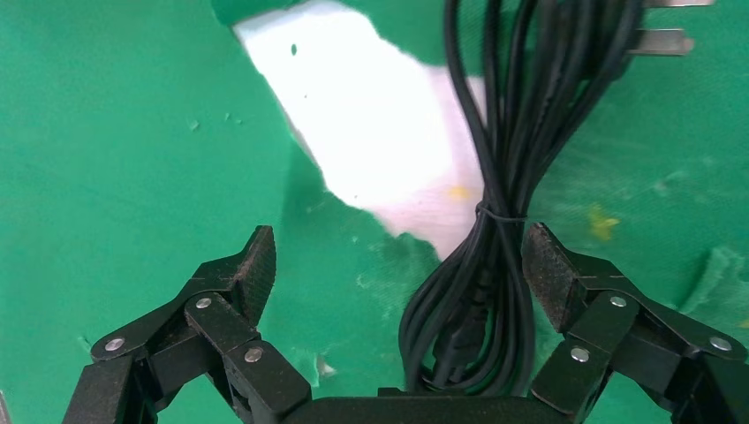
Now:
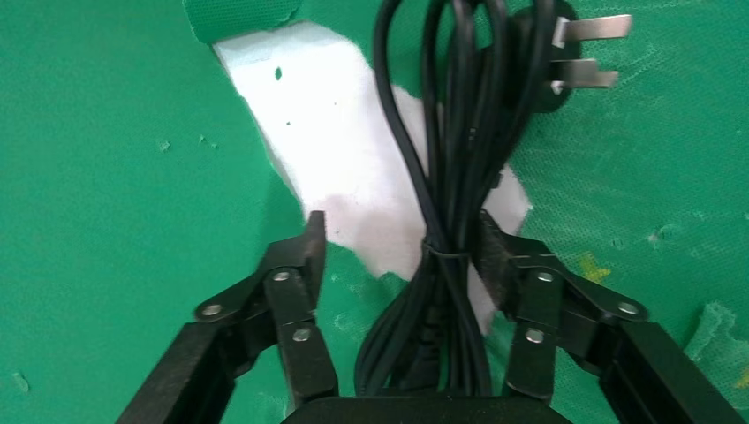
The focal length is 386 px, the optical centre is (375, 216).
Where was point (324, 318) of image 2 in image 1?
[346, 278]
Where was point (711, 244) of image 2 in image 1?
[719, 189]
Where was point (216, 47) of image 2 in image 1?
[236, 28]
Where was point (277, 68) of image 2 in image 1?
[293, 44]
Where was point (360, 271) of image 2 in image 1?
[379, 231]
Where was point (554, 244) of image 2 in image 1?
[562, 196]
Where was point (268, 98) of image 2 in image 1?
[286, 73]
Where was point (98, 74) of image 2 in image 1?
[129, 61]
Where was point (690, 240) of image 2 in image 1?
[697, 186]
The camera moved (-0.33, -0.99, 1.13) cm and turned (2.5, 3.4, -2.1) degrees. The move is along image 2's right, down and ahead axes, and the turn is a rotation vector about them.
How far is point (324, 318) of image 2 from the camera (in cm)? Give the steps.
Same point in image 1: (346, 278)
Lens distortion: small
Corrected for the turn = (346, 278) rotated by (-2.5, -3.4, 2.1) degrees = (320, 294)
Disparity in y = 294 - 318 = -24 px
Pixels from centre = 294 - 216 = 78 px
Depth = (focal length * move down - pixels from centre * move ahead) / disparity = (386 * (-0.99) - 78 * 1.13) / (-24) = (-382.14 - 88.14) / (-24) = -470.28 / (-24) = 19.6 cm
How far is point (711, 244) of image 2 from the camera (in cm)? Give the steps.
Same point in image 1: (719, 189)
Lens distortion: small
Corrected for the turn = (719, 189) rotated by (-2.5, -3.4, 2.1) degrees = (680, 218)
Disparity in x = 680 - 711 = -31 px
Pixels from centre = 680 - 375 = 305 px
Depth = (focal length * move right - pixels from centre * move ahead) / disparity = (386 * (-0.33) - 305 * 1.13) / (-31) = (-127.38 - 344.65) / (-31) = -472.03 / (-31) = 15.2 cm
